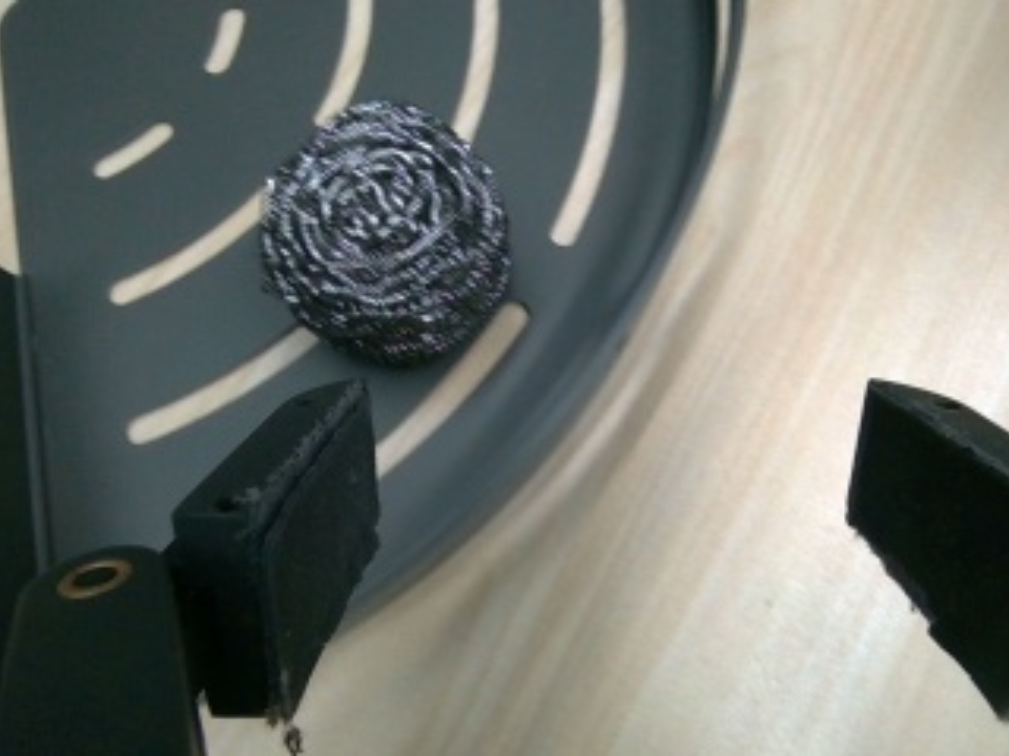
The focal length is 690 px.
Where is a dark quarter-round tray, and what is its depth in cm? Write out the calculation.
Pixel: (124, 74)
Endpoints: (26, 308), (638, 308)
Size in the image = 638 − 26 = 612 px
True size ≈ 17.0 cm
Depth = focal length × true size ÷ size in the image = 690 × 17.0 ÷ 612 = 19.2 cm
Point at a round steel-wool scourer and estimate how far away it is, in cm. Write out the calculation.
Pixel: (386, 222)
Endpoints: (300, 151), (477, 327)
Size in the image = √((477 − 300)² + (327 − 151)²) = 250 px
True size ≈ 5.8 cm
Depth = focal length × true size ÷ size in the image = 690 × 5.8 ÷ 250 = 16.0 cm
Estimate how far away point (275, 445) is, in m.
0.077
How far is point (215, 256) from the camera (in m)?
0.194
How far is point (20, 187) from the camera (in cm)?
19.9
